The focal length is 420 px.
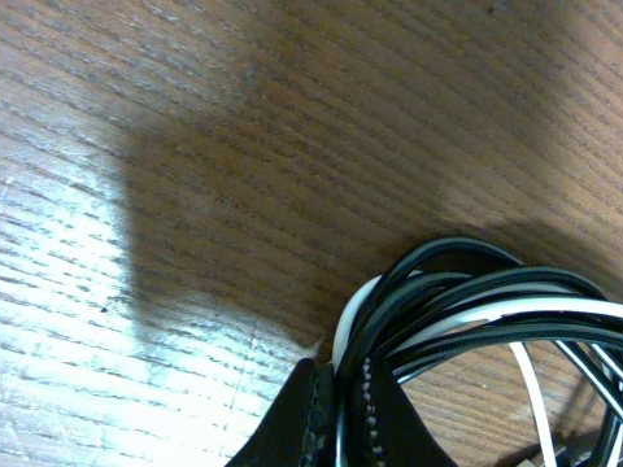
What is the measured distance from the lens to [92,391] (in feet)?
0.328

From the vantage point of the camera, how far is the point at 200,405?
106 millimetres

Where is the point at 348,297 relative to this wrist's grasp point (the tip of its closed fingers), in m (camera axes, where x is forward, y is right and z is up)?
(0.009, 0.003, 0.018)

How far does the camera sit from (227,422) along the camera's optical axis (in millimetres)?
109

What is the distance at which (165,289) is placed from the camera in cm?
9.6

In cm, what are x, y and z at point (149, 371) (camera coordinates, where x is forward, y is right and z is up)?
(10.1, -3.7, -3.2)

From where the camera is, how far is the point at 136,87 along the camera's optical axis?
8.2cm

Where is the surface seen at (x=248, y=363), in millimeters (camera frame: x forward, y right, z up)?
(105, -15, -32)

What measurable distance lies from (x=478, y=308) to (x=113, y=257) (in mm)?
84

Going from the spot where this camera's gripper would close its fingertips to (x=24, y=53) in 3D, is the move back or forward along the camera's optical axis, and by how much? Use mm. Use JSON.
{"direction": "back", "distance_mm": 17}

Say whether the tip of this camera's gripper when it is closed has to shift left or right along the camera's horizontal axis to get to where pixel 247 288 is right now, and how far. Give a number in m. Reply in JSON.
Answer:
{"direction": "left", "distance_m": 0.021}

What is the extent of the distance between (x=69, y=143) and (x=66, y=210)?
0.013 metres

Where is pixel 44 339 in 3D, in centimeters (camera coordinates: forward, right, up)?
(9.4, -5.7, -2.3)

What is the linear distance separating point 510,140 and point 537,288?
3.8 cm

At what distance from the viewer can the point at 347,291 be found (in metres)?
0.103

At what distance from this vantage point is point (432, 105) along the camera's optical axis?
9.3cm

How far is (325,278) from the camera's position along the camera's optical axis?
101 mm

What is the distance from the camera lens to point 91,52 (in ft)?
0.261

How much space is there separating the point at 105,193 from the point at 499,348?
4.21 inches

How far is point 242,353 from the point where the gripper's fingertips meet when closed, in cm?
2.5

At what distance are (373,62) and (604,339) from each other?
0.092m

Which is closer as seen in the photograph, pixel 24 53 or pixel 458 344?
pixel 24 53

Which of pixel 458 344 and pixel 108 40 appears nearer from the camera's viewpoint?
pixel 108 40

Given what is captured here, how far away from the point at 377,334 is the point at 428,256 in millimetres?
22
